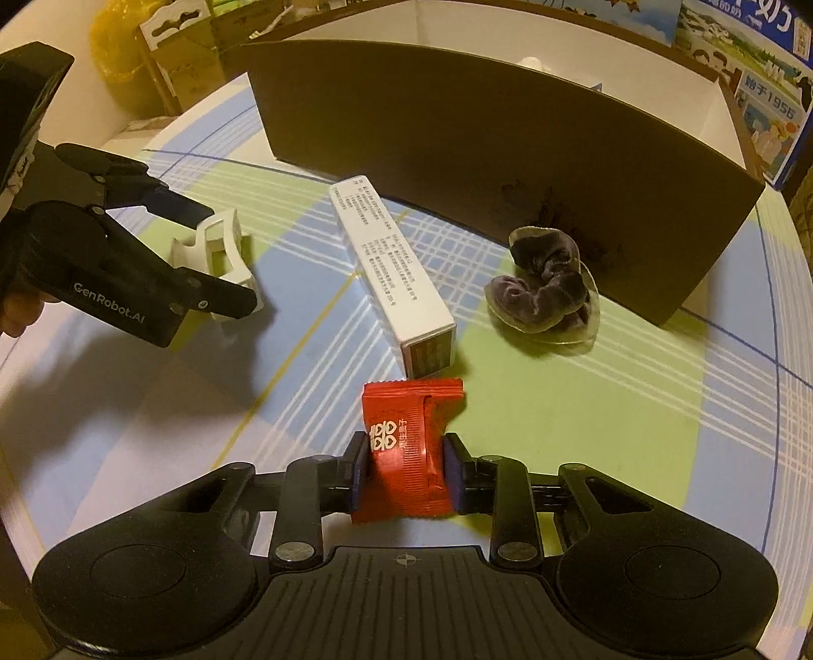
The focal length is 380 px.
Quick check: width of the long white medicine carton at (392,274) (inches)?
Looks like 1 inch.
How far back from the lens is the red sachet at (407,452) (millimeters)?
Maybe 133 millimeters.
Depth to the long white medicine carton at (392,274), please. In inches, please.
It's 7 inches away.
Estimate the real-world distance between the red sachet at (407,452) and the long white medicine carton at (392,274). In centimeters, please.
Straight line: 8 centimeters.
